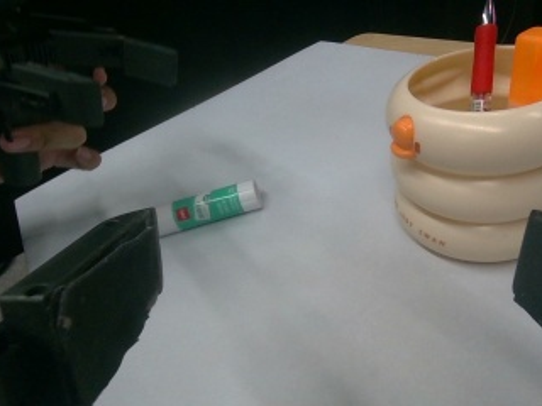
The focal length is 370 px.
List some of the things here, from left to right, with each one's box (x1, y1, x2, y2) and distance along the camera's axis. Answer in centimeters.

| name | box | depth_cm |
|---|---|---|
| green and white tube | [156, 181, 263, 237] | 30.0 |
| orange plastic object | [390, 115, 420, 159] | 18.7 |
| red pen | [471, 0, 498, 112] | 20.7 |

